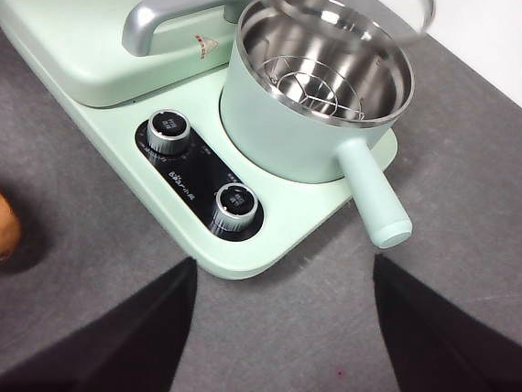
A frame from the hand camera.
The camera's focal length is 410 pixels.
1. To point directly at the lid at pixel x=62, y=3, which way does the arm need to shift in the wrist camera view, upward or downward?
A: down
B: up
B: up
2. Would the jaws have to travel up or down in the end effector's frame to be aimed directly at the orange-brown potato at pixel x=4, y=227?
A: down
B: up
A: down
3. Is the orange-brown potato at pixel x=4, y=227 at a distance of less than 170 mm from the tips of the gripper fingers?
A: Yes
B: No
B: No
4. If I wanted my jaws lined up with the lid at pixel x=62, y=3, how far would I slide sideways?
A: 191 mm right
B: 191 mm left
B: 191 mm left
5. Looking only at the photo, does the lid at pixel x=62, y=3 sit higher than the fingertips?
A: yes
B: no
A: yes
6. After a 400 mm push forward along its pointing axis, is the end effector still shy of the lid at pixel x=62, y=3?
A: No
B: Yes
A: No
